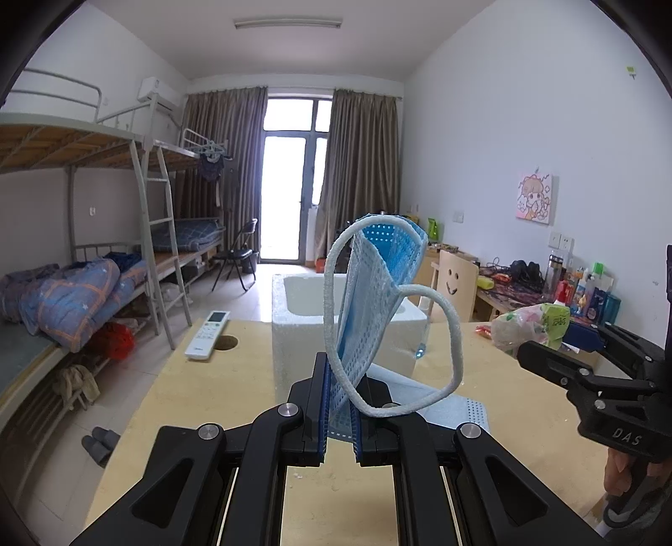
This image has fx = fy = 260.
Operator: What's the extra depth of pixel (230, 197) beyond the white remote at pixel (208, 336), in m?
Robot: Roughly 2.72 metres
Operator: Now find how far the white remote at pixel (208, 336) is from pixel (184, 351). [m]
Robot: Roughly 0.06 metres
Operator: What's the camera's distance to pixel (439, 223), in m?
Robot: Roughly 2.40 metres
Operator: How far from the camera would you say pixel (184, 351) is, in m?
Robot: Roughly 0.43 metres
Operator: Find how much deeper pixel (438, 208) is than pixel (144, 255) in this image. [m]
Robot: Roughly 0.97 metres
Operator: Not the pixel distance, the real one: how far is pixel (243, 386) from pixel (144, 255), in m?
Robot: Roughly 1.69 metres
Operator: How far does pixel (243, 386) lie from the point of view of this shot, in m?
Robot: Roughly 0.37 metres
